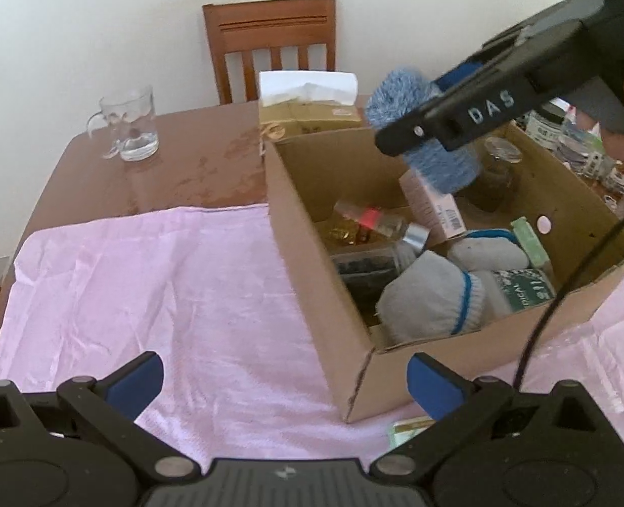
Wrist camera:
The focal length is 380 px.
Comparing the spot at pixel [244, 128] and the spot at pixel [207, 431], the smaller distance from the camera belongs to the spot at pixel [207, 431].
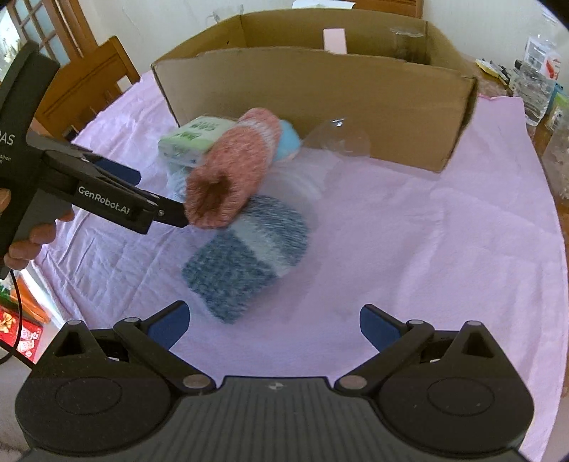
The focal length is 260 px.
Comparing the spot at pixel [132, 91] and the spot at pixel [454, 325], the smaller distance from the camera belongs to the spot at pixel [454, 325].
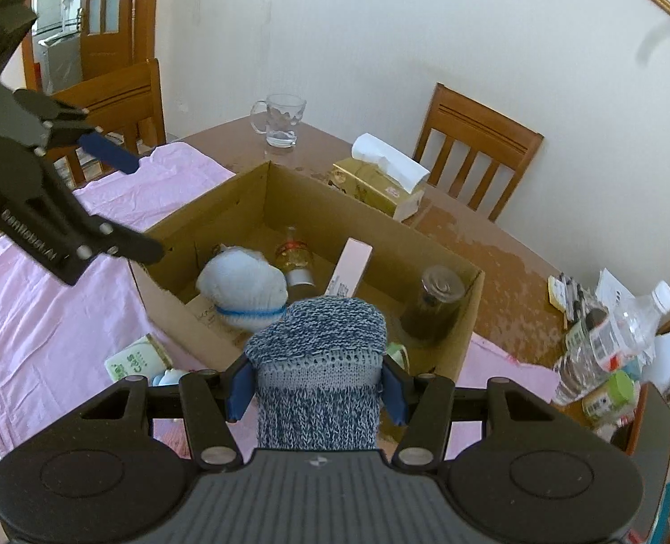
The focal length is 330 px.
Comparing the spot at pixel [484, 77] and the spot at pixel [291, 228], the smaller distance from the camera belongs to the spot at pixel [291, 228].
